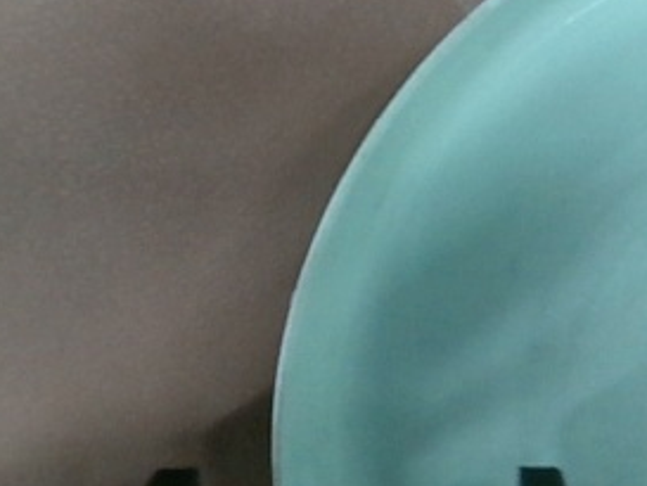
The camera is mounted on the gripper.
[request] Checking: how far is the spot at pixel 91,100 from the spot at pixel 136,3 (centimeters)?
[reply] 1.7 centimetres.
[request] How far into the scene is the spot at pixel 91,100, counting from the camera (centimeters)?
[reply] 14.9 centimetres.
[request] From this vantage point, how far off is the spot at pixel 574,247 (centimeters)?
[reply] 15.3 centimetres.
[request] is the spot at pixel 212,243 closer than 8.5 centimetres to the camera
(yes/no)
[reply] No.
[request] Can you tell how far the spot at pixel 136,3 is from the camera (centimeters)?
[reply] 14.6 centimetres.
